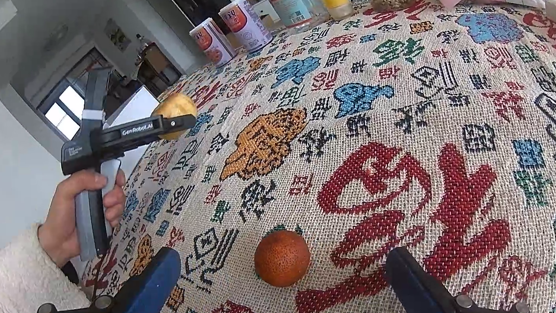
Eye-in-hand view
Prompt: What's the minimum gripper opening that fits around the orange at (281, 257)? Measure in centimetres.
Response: ~2.9 centimetres.

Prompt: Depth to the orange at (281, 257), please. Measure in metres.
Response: ~0.122 metres.

